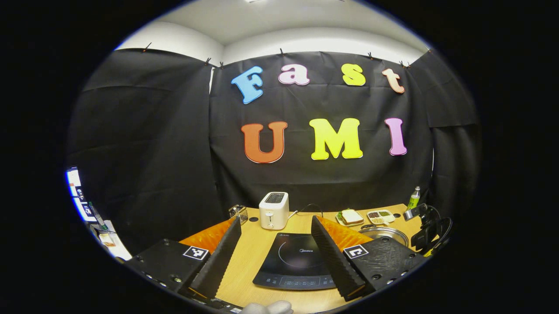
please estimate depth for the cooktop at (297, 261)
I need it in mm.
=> 328
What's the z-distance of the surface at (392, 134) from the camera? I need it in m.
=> 0.692
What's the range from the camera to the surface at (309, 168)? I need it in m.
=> 0.842
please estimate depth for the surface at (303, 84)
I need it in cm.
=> 80.2
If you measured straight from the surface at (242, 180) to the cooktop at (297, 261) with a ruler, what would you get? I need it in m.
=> 0.689
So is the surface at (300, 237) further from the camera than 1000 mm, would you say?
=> Nope.
